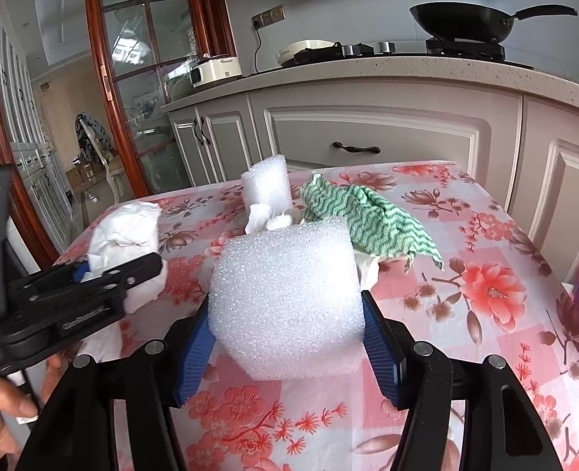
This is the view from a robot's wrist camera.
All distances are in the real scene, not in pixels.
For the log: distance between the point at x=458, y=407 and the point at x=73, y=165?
approx. 5.598 meters

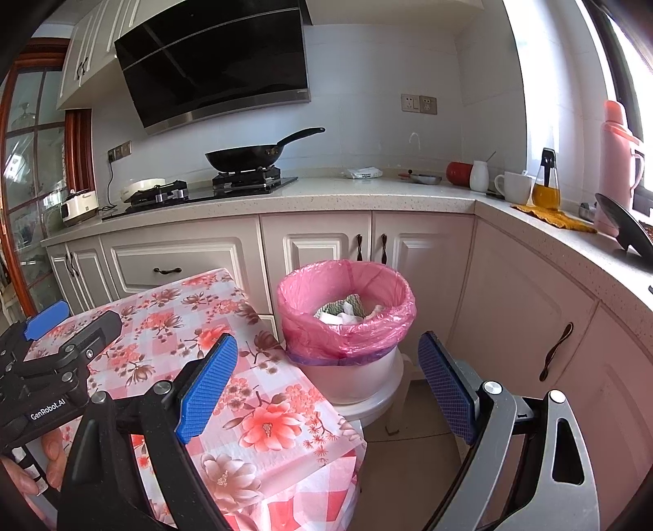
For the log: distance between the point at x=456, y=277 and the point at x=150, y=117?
approx. 1.535 meters

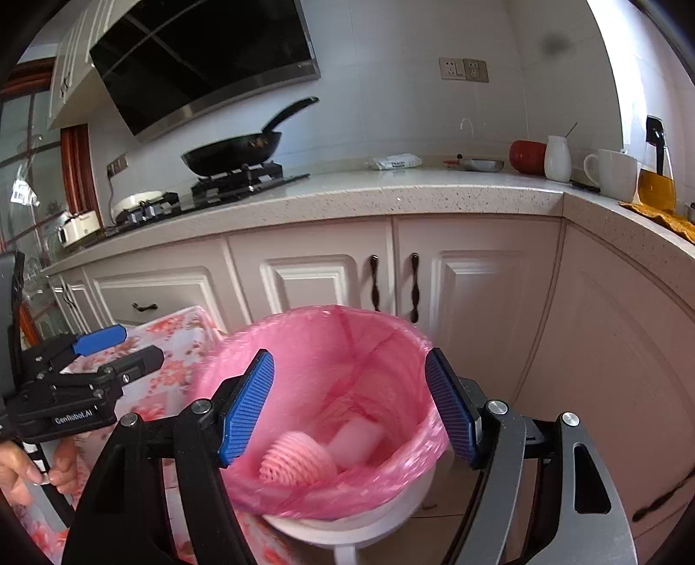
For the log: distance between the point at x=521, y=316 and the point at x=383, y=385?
approx. 0.301 meters

